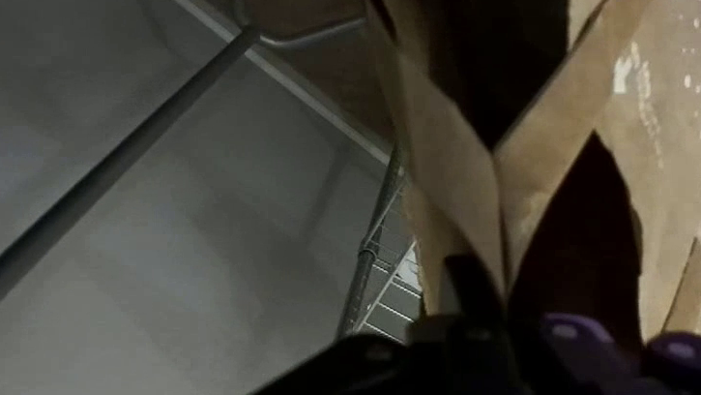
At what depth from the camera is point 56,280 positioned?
2.752 feet

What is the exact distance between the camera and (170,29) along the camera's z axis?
1452 millimetres

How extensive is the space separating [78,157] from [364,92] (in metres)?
0.784

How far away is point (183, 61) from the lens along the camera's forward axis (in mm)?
1399

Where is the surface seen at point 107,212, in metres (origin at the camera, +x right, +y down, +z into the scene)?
(-0.332, 0.021, 0.975)

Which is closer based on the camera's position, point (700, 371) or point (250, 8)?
point (700, 371)

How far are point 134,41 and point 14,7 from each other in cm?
21.9

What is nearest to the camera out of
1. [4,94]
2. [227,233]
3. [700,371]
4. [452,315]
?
[700,371]

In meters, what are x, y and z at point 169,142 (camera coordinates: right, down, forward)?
(-0.298, -0.089, 1.181)

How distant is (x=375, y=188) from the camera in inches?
61.17

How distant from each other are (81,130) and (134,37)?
0.347m

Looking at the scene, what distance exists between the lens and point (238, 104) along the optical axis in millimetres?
1426

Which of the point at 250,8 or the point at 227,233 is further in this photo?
the point at 250,8

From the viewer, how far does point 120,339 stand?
836mm

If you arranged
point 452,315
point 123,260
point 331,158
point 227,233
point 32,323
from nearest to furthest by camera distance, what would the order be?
point 452,315 < point 32,323 < point 123,260 < point 227,233 < point 331,158

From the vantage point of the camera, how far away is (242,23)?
131.7cm

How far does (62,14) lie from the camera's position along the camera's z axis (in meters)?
1.242

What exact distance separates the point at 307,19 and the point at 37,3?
591 millimetres

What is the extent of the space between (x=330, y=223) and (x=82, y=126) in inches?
18.58

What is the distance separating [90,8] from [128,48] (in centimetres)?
10.6

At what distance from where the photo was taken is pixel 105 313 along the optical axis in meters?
0.849

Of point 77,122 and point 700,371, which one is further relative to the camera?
point 77,122

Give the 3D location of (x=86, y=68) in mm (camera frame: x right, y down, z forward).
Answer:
(-430, -209, 1178)
